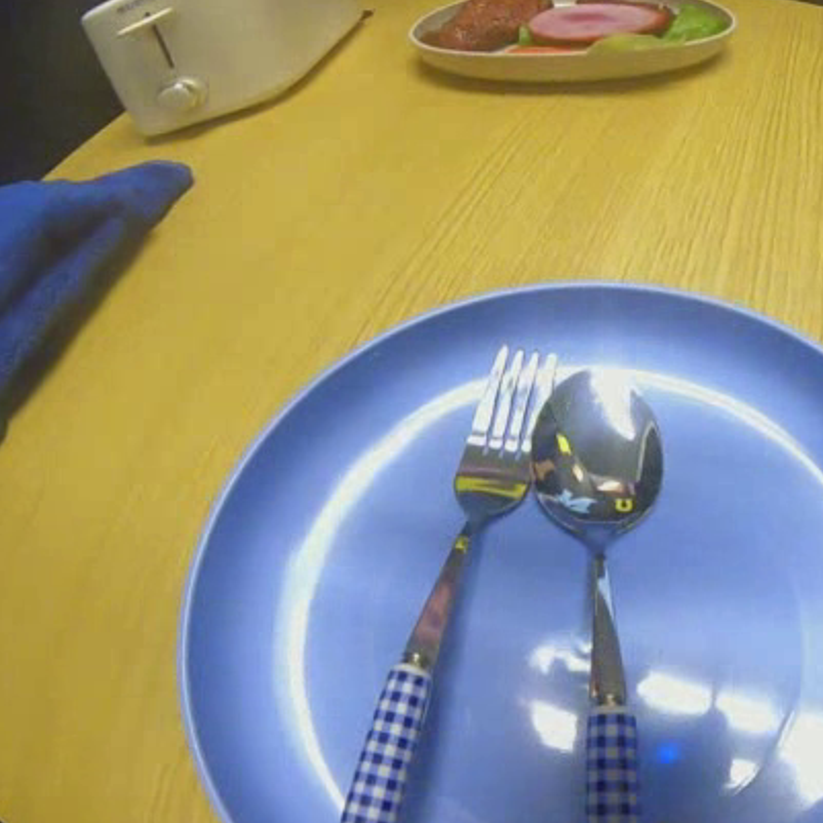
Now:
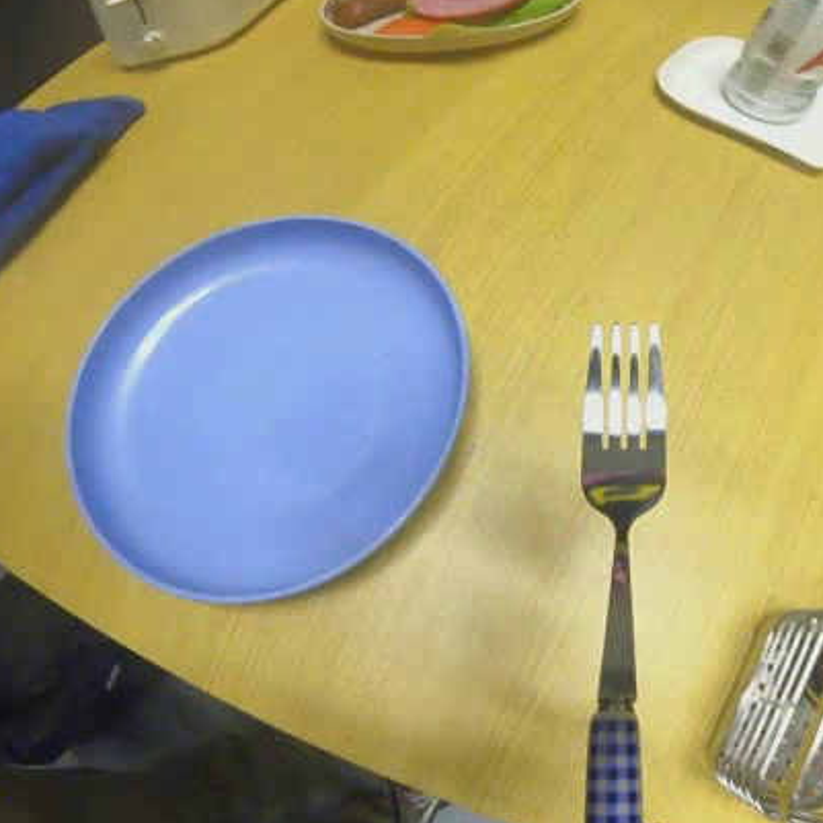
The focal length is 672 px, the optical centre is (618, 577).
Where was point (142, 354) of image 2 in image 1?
[294, 526]
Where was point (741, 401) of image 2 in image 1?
out of view
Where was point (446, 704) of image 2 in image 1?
out of view
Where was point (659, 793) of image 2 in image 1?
out of view
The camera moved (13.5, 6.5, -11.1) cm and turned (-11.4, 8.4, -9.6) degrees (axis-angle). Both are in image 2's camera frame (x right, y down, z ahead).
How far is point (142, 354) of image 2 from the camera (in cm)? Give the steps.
Match in image 1: (294, 526)
Lens distortion: too large to triangulate
Depth ≈ 26.5 cm
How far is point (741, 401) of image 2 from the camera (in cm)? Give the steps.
Match in image 1: out of view, so can't triangulate
Depth ≈ 32.8 cm
